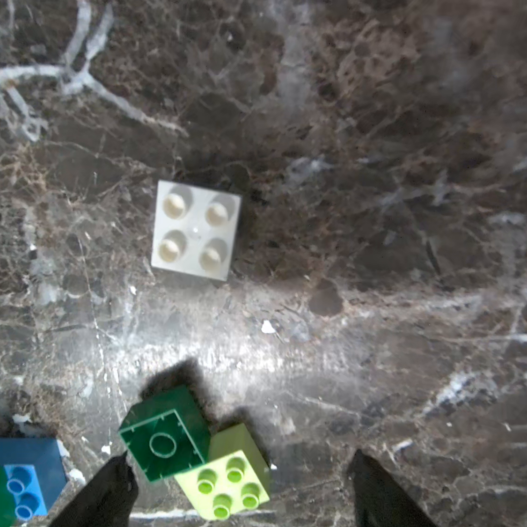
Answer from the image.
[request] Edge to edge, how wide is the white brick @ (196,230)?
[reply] 3.2 cm
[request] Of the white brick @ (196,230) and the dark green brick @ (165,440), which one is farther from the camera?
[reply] The dark green brick
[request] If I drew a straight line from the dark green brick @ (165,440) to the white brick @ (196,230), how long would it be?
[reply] 9.8 cm
